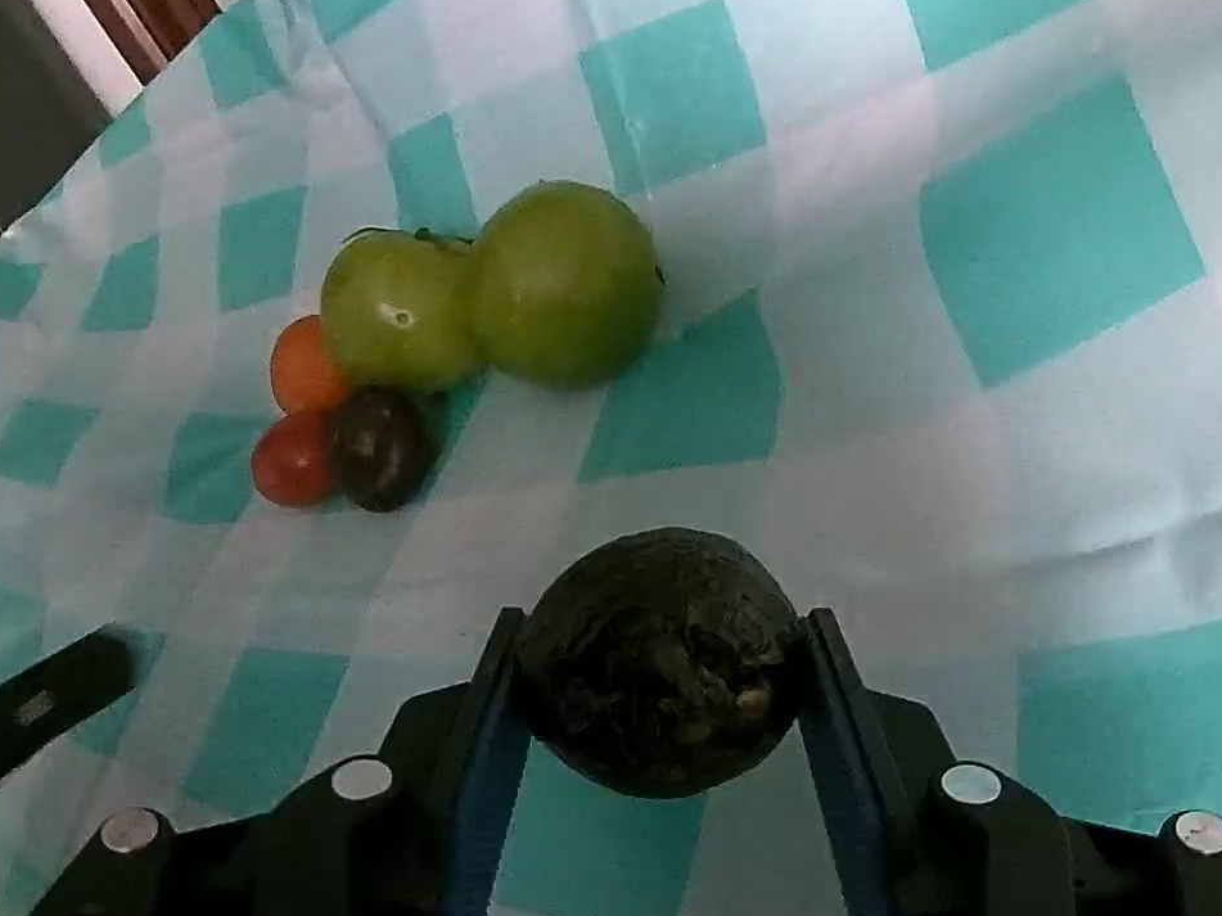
(1) Imagine a barrier running down the left edge of the frame. Which would be nearer to it sideways, the orange fruit near <307, 382> or the green fruit near <564, 306>? Return JSON.
Solution: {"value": "the orange fruit"}
(2) Counting pixel rows from the top of the image, which of the dark round fruit near <657, 654> or the orange fruit near <307, 382> has the higher row index? Return JSON.
Solution: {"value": "the dark round fruit"}
(3) An arm moving in from the image's right side grabs the first object it reaches horizontally. Which is it, the orange fruit near <307, 382> or the dark round fruit near <657, 654>? Return JSON.
Solution: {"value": "the dark round fruit"}
(4) Suppose the image is mirrored so that its top and bottom trade places. Is the cloth near <1142, 109> then on the right or left side? Return JSON.
Solution: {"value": "right"}
(5) For a time-of-flight sensor at the lens, would the green fruit near <564, 306> or the dark round fruit near <657, 654> return its echo later? Answer the dark round fruit near <657, 654> or the green fruit near <564, 306>. Return JSON.
Solution: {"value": "the green fruit"}
(6) Towing the orange fruit near <307, 382> and the dark round fruit near <657, 654> away from the lens together, is the dark round fruit near <657, 654> the trailing one? Return JSON.
Solution: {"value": "yes"}
